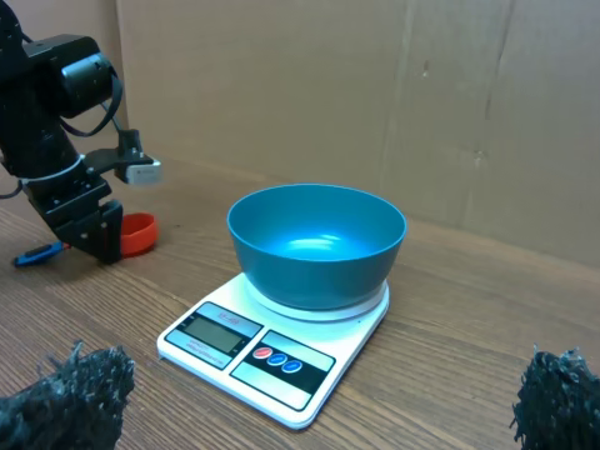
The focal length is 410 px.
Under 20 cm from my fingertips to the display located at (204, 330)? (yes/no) No
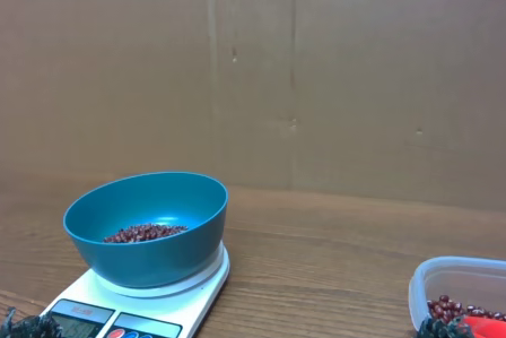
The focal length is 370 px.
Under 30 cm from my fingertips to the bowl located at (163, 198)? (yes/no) No
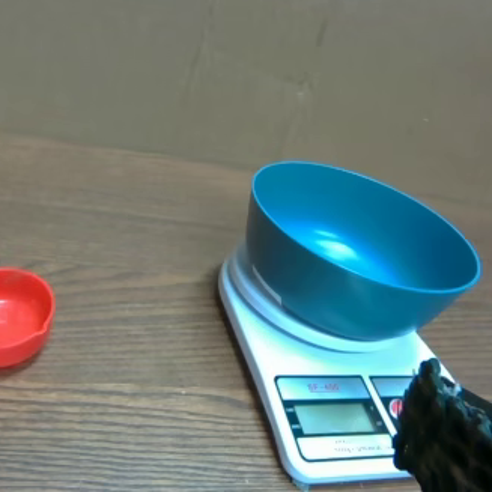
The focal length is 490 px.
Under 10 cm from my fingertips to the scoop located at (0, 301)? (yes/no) No
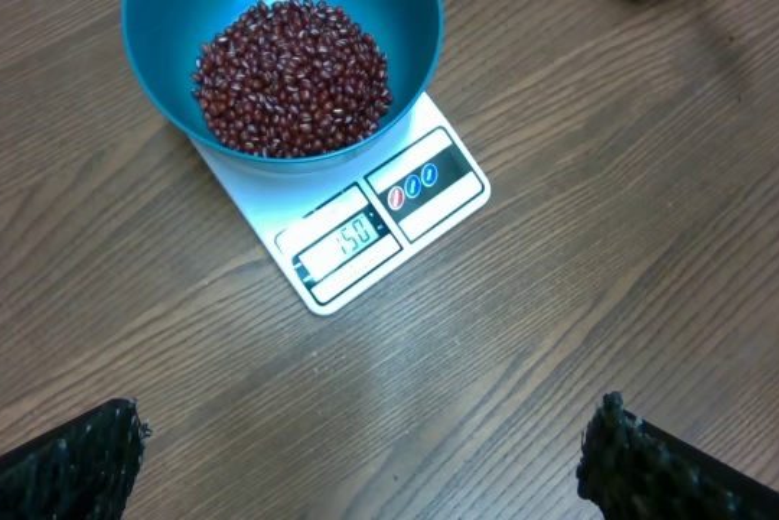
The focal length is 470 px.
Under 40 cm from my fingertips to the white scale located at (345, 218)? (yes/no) Yes
